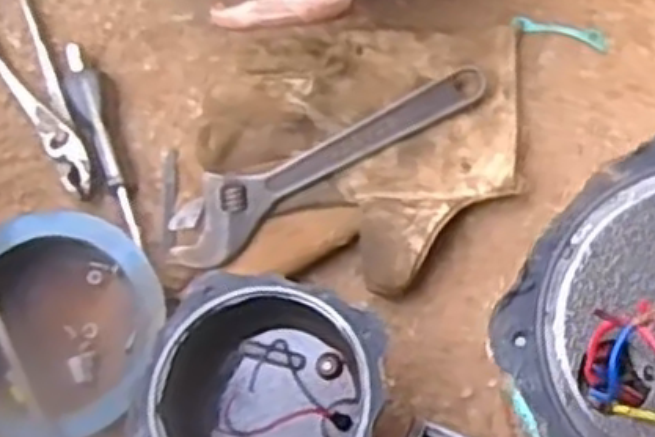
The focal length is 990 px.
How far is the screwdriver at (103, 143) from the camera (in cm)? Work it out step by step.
Edges: (78, 44), (129, 236)
Physical span across the line of sight ≈ 14.5 cm
Span in the image = √((129 - 78)² + (236 - 44)²) = 199 px
Distance from the camera = focal length · physical span / span in the image = 990 · 14.5 / 199 = 72.1 cm
